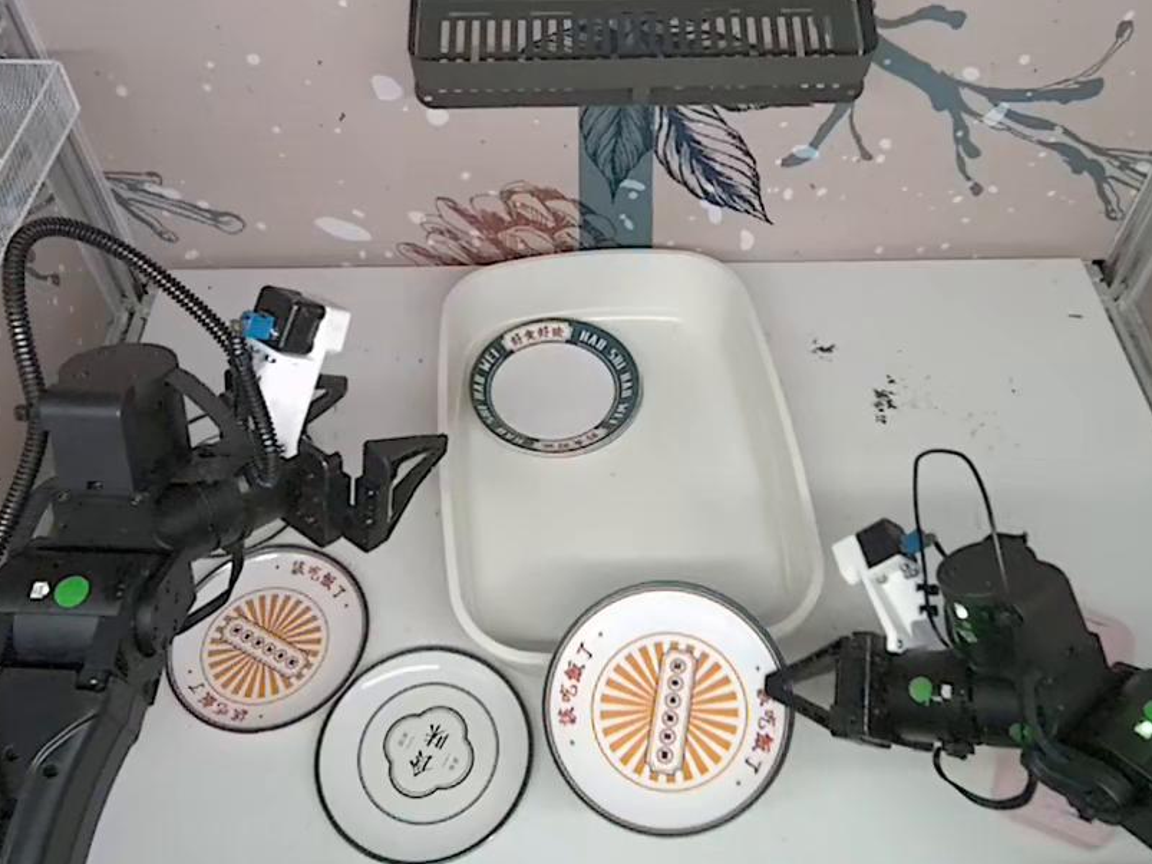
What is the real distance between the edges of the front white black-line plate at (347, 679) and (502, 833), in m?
0.183
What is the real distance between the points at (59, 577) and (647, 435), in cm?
67.3
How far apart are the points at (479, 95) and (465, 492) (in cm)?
38.3
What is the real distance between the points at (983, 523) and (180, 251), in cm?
94.4
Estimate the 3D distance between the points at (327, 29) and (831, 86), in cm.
49.1
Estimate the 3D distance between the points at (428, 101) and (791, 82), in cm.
32.3
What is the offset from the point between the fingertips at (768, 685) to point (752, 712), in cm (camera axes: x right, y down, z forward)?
-1.2, 1.8, -0.4
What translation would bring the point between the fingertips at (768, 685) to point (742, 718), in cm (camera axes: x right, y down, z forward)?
-1.9, 2.2, -0.6
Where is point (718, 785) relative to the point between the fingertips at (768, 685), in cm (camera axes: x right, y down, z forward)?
-4.0, 6.2, -2.5
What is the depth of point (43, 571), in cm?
49.0
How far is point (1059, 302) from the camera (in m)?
1.214
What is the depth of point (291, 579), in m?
0.981
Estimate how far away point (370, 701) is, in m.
0.897
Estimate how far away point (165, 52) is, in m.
1.058
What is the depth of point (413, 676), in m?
0.912
